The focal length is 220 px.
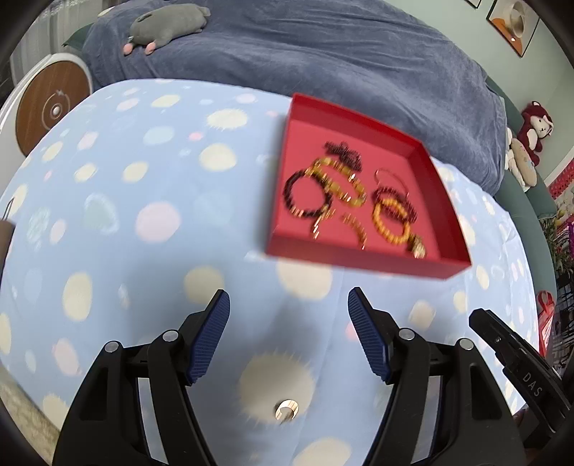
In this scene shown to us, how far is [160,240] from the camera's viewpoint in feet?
0.59

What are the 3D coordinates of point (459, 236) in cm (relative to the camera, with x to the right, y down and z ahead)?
(22.2, 0.4, 22.4)

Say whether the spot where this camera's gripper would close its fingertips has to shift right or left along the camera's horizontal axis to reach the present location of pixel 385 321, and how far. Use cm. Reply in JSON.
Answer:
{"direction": "right", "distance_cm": 4.2}

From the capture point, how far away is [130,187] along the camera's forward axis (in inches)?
7.76

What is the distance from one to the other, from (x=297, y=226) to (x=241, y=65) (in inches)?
28.80

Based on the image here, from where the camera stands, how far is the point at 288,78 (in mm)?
642

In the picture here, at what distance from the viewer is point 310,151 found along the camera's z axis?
287 millimetres

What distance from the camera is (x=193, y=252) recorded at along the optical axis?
0.600 feet

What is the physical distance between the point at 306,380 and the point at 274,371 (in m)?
0.03

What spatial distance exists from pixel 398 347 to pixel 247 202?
0.624 feet

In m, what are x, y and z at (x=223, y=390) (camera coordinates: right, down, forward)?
(-0.049, 0.120, 0.132)

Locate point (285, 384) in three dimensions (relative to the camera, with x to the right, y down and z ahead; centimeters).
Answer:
(-0.2, 11.9, 14.5)

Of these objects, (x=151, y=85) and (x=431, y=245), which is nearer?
(x=431, y=245)

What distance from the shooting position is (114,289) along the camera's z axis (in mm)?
145

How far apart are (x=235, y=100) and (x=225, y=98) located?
1.9 cm

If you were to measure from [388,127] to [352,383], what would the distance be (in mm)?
358

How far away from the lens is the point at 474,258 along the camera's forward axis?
0.28 metres

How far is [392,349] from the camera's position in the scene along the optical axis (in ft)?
0.23

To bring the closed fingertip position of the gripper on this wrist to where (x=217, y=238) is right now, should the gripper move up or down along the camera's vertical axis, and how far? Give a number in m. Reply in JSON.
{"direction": "up", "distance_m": 0.030}

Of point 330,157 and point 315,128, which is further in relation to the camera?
point 315,128

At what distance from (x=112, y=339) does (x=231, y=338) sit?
0.11 m

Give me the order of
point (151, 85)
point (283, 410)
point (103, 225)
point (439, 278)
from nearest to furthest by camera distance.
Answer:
point (283, 410) < point (103, 225) < point (439, 278) < point (151, 85)

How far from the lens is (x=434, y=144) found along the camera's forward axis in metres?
0.74

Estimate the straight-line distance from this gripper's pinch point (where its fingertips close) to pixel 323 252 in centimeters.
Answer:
6.1

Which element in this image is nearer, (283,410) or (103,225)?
(283,410)

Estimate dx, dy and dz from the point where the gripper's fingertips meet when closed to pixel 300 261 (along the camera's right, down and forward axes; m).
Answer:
(0.012, -0.009, 0.070)

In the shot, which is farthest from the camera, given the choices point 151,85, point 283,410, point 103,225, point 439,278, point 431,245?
point 151,85
